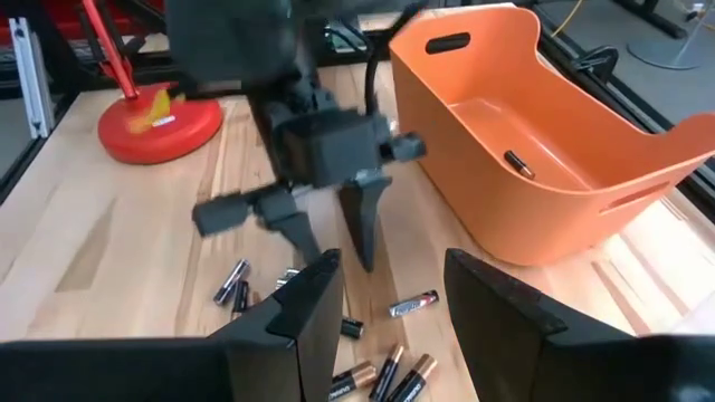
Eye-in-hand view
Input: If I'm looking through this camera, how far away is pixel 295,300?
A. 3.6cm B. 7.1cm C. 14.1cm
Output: B
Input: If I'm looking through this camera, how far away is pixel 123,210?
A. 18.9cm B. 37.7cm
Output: B
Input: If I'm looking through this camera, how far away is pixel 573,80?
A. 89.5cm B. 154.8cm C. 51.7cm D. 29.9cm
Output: C
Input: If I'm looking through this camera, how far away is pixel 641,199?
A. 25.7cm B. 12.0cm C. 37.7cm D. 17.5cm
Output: A
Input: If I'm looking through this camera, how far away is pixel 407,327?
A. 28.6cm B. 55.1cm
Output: A
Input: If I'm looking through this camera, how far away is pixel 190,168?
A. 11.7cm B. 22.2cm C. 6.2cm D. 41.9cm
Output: D
